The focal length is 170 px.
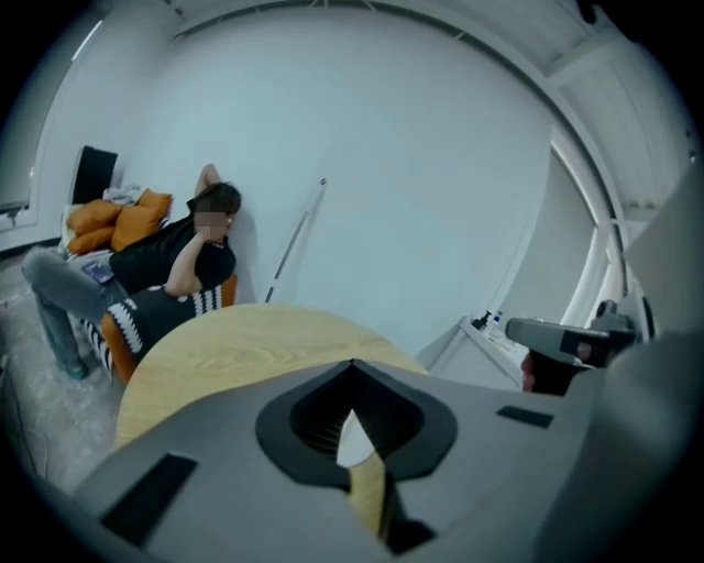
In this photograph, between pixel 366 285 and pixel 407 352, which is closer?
pixel 366 285

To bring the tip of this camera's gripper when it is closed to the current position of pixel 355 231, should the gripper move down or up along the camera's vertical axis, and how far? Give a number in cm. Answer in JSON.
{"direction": "up", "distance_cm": 28.6}

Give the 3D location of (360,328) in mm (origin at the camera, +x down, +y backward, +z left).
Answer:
(144, -505, -24)

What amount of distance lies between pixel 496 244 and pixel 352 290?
837 millimetres

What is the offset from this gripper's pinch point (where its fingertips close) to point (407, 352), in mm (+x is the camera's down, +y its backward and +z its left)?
(359, -792, -315)

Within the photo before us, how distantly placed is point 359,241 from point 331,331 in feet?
1.525

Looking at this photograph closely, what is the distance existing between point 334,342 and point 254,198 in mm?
781

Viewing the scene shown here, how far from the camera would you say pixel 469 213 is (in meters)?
0.700

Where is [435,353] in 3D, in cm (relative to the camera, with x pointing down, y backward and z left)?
(43.6, -90.4, -50.3)

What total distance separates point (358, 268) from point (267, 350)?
22.60 inches

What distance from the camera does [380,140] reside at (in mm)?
622

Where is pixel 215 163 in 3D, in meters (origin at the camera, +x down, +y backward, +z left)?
(-0.659, -0.638, 0.759)

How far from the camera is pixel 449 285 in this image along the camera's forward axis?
31.35 inches

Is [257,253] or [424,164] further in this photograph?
[257,253]

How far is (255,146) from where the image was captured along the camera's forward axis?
62.6 cm

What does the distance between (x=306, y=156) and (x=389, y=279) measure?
713mm

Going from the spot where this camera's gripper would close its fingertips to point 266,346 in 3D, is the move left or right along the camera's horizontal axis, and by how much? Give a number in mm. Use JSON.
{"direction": "left", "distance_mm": 167}

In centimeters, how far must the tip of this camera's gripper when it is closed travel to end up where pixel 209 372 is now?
23.1

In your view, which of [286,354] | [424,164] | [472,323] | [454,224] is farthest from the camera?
[472,323]

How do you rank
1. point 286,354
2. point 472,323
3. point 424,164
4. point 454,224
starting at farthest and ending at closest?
point 472,323 > point 454,224 > point 424,164 > point 286,354

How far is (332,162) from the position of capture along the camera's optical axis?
65.7cm

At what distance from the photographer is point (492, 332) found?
2.354ft

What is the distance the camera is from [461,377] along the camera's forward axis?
2.382 feet

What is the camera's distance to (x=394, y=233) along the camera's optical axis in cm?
73.8

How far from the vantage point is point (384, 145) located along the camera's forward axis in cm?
63.0

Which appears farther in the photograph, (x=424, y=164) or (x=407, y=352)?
(x=407, y=352)

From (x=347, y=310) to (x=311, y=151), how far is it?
0.798 metres
